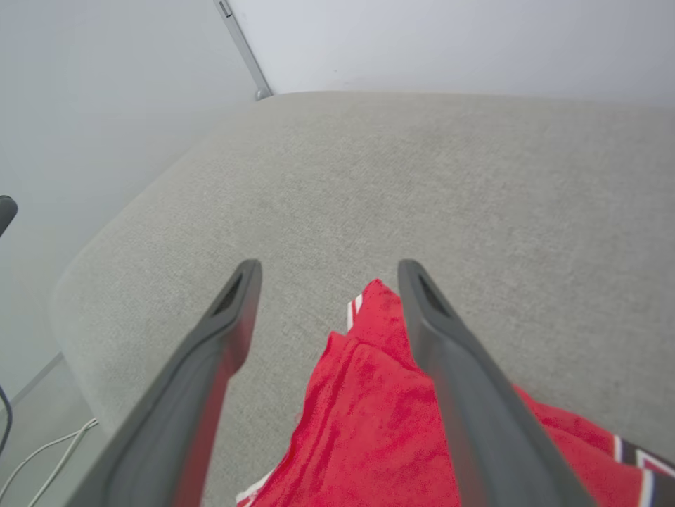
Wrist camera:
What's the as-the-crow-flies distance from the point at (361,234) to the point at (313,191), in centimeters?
Roughly 9.0cm
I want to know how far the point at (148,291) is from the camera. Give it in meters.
Roughly 0.353m
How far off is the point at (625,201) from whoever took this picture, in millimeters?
Roughly 241mm
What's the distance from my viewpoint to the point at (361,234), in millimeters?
Roughly 297mm
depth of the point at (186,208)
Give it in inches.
Roughly 16.8in
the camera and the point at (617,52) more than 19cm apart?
Yes
